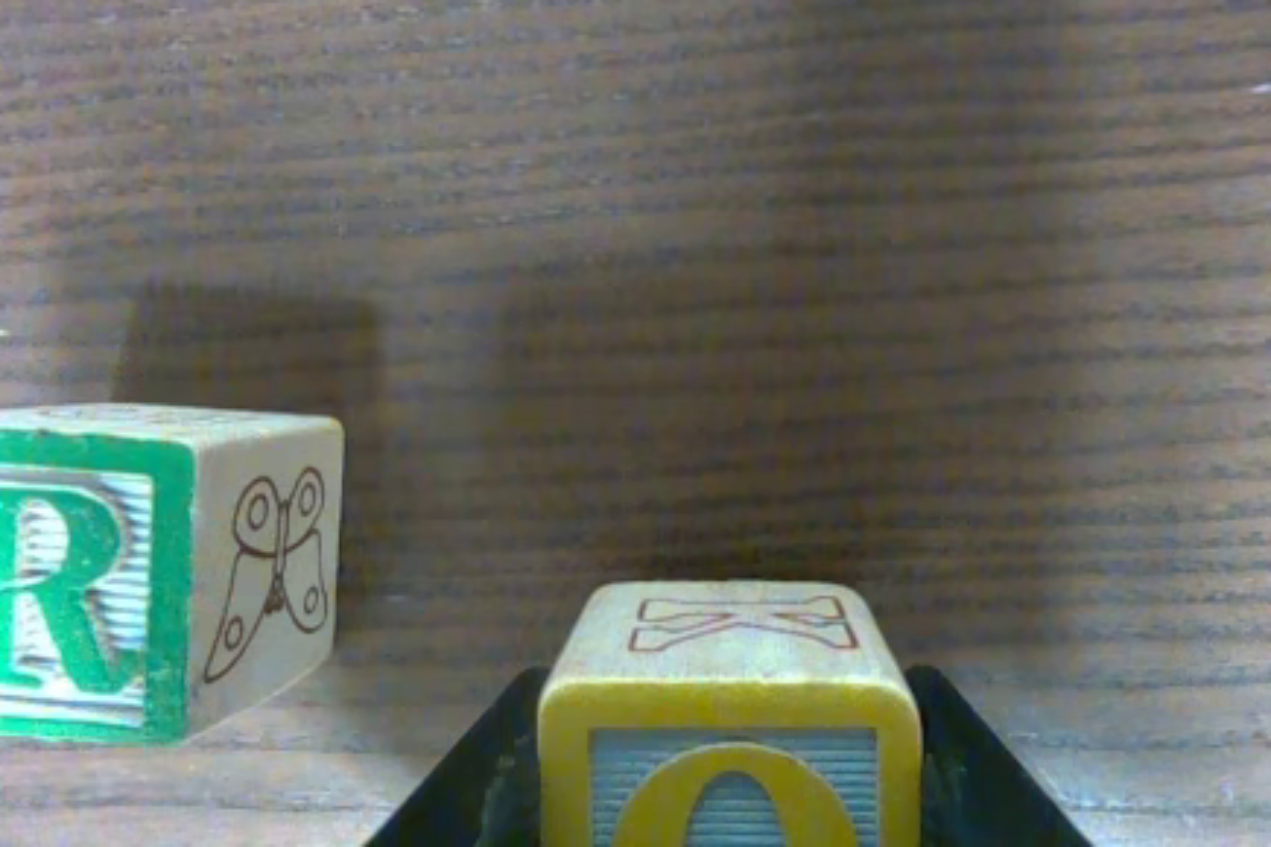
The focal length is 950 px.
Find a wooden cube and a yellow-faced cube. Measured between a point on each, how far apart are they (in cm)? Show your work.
Wooden cube: pixel (103, 547), depth ≈ 8.3 cm
Yellow-faced cube: pixel (726, 731), depth ≈ 7.4 cm
Difference in the image plane ≈ 5.6 cm
Depth difference = 8.3 − 7.4 = 0.9 cm
Total distance = √(difference in the image plane² + depth difference²) = √(5.6² + 0.9²) = 5.7 cm
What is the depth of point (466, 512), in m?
0.112
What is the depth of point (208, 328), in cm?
11.2
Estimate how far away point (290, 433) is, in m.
0.099
